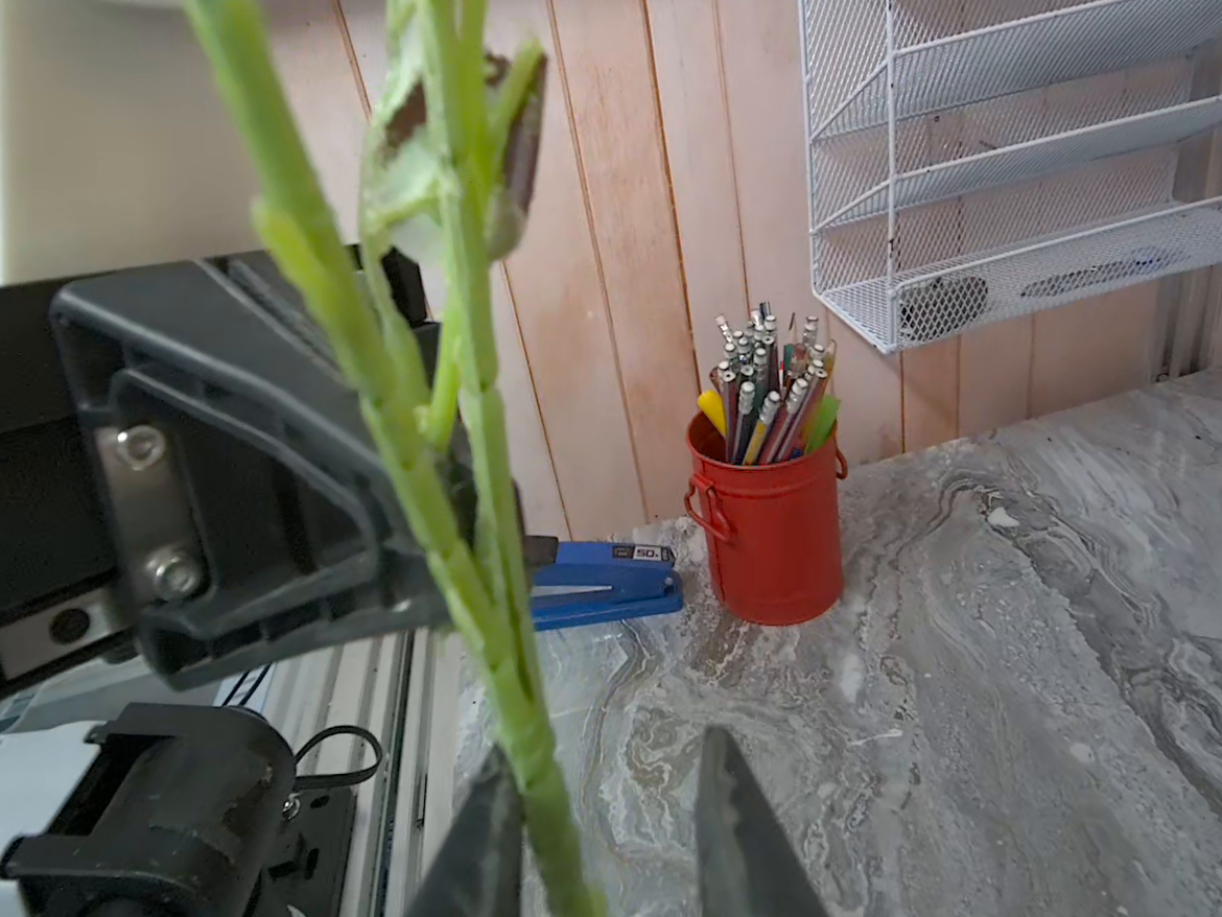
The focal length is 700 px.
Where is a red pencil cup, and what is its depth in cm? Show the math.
Pixel: (766, 509)
Edges: (693, 518), (839, 523)
Span in pixels = √((839 - 693)² + (523 - 518)²) = 146 px
Actual span ≈ 9.3 cm
Distance from the camera = focal length × actual span / span in pixels = 700 × 9.3 / 146 = 44.6 cm
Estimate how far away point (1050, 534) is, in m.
0.481
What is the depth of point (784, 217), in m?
0.572
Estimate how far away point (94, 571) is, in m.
0.116
